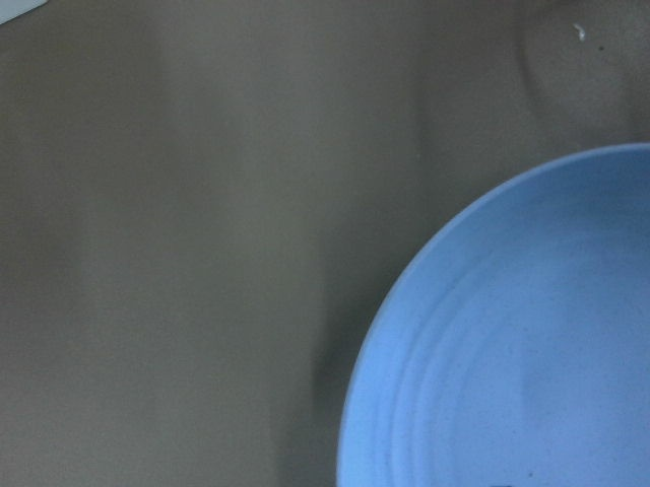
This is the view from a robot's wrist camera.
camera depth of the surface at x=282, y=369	19.0 centimeters
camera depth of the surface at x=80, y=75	19.9 centimeters
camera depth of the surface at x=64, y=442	18.8 centimeters
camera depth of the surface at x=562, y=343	18.8 centimeters
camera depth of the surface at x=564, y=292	19.0 centimeters
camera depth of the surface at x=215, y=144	19.7 centimeters
